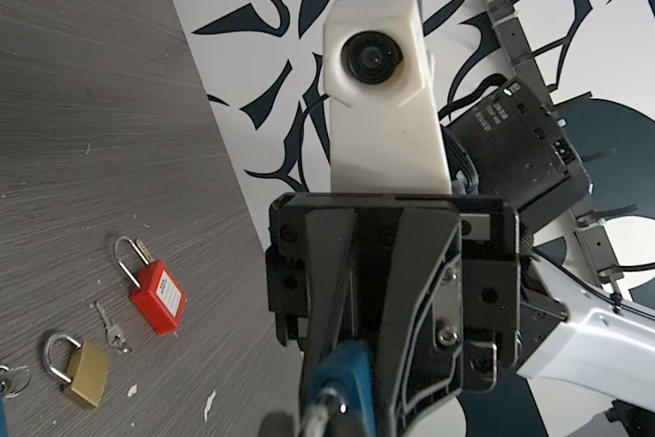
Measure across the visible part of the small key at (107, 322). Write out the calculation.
Real span ≈ 4.2 cm
Opposite edges: (98, 301), (122, 353)
Apparent span = sqrt((122 - 98)^2 + (353 - 301)^2) = 57 px
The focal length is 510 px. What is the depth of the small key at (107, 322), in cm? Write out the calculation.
Depth = focal length * real span / apparent span = 510 * 4.2 / 57 = 37.6 cm
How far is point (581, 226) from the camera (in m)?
0.71
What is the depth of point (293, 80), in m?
0.81
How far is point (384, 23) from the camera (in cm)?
16.7
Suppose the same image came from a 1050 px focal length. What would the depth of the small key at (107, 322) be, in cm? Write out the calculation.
Depth = focal length * real span / apparent span = 1050 * 4.2 / 57 = 77.4 cm
